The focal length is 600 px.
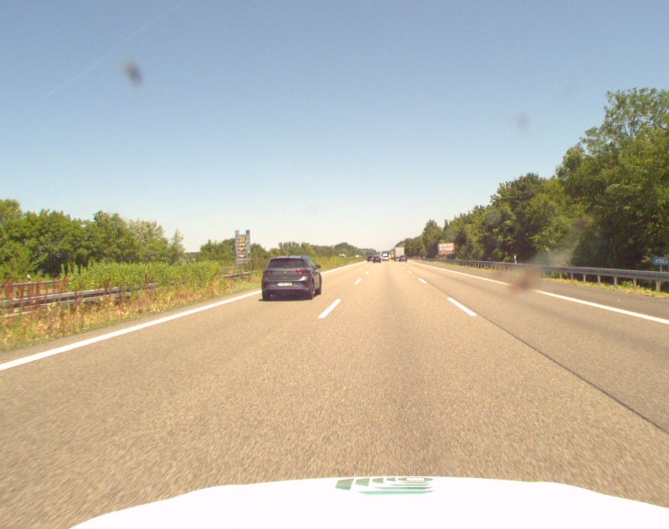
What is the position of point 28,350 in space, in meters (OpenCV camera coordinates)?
(-5.22, 1.45, 10.85)

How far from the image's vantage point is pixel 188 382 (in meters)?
7.51

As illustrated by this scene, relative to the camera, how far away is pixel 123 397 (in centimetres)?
682

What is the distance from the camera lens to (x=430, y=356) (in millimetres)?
8828

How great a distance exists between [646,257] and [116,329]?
26.3 m

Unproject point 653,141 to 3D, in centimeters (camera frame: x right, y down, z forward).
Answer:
(1673, -630, 3008)

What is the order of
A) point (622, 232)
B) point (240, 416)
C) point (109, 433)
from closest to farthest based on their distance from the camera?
point (109, 433) → point (240, 416) → point (622, 232)

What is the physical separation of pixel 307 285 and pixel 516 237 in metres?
42.4

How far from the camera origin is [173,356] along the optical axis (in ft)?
31.5

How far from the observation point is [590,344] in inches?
377

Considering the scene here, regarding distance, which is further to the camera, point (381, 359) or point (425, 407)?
point (381, 359)

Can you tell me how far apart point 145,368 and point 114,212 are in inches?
2822

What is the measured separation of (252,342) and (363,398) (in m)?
4.71

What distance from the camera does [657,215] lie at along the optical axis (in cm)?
2824

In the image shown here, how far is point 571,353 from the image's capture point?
28.7 feet

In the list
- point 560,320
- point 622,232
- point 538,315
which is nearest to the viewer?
point 560,320

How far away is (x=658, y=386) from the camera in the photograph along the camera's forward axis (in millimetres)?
6428

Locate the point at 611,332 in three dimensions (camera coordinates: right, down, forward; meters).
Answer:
(5.16, 1.24, 10.82)

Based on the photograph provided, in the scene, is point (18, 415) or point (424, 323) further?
point (424, 323)

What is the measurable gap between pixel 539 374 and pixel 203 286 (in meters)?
18.0

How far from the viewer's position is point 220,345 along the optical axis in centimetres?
1072

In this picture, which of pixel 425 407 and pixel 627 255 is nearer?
pixel 425 407

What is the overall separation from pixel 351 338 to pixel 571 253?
32394 millimetres
